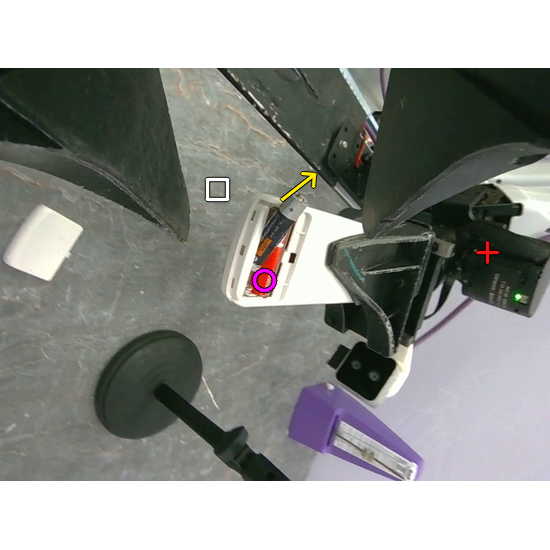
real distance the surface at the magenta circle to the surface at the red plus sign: 21.5 cm
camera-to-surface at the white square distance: 38.0 cm
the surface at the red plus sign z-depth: 30.3 cm
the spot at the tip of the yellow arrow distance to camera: 48.6 cm
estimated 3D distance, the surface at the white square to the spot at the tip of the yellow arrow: 16.0 cm
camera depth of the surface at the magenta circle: 18.6 cm
